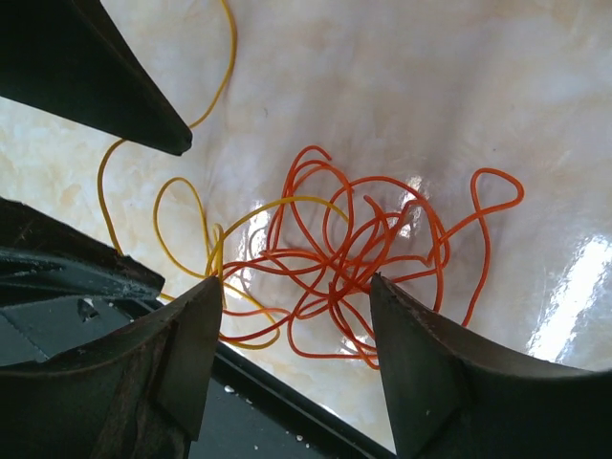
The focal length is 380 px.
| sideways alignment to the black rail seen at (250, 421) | Left by 1.0 inches. |
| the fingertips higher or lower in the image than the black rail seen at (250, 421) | Higher. |
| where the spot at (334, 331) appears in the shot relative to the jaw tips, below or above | Below. |
